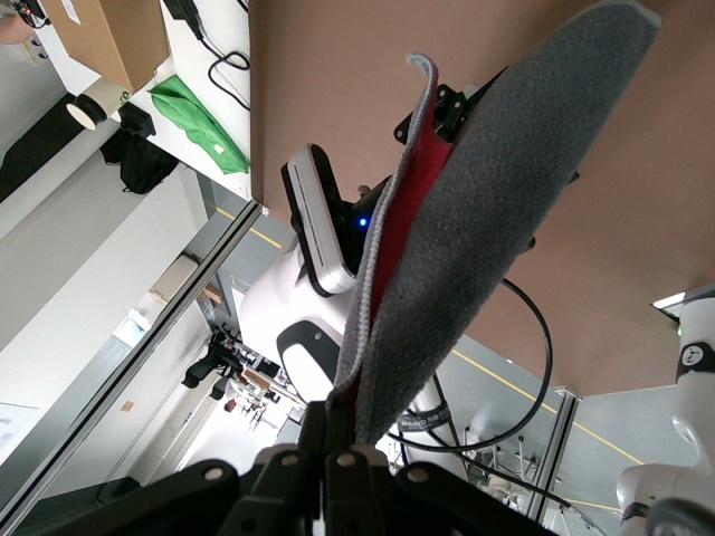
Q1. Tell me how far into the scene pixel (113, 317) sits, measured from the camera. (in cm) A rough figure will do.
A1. 282

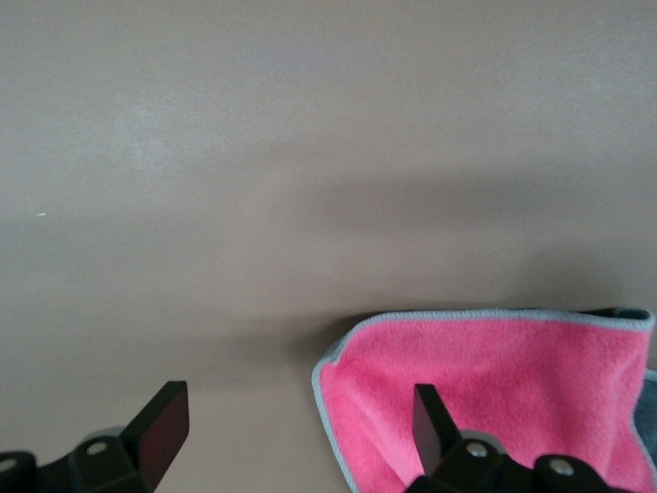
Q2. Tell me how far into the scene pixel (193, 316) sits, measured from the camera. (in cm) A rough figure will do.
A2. 24

